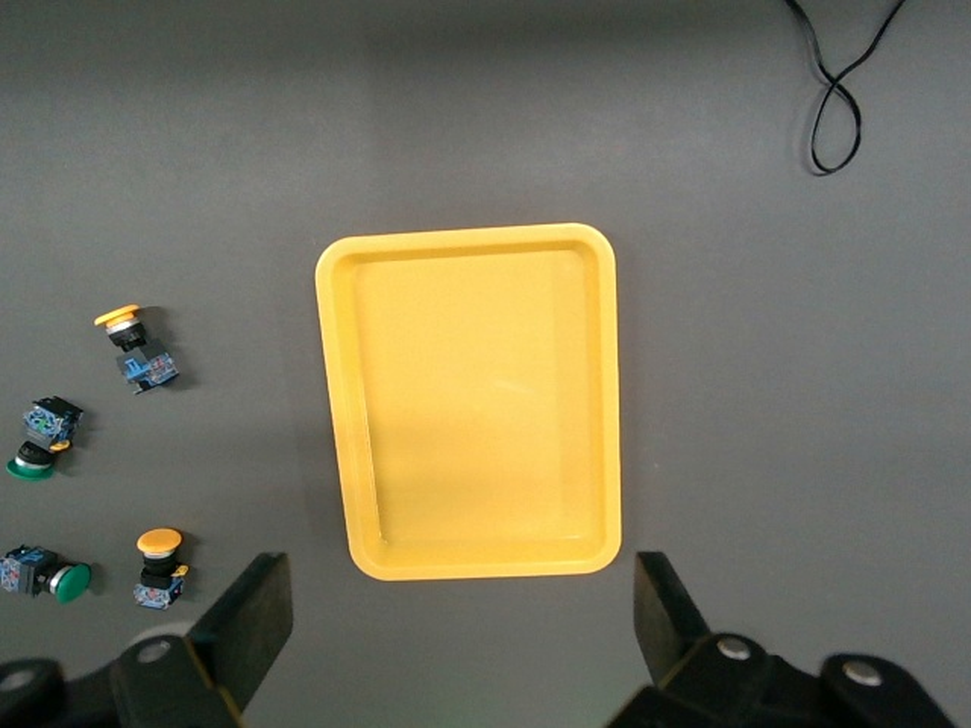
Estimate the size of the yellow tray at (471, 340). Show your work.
True span ≈ 33.3 cm
Edge pixels: (463, 230), (481, 576)
Span in the image = √((481 - 463)² + (576 - 230)²) = 346 px
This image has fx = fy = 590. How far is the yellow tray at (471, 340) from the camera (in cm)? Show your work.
Distance from the camera = focal length · true span / span in the image = 590 · 33.3 / 346 = 56.8 cm
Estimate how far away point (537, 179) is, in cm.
52.5
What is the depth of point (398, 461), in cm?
58.5
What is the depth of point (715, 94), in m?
0.504
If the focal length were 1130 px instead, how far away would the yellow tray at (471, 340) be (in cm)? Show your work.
Distance from the camera = focal length · true span / span in the image = 1130 · 33.3 / 346 = 108.8 cm
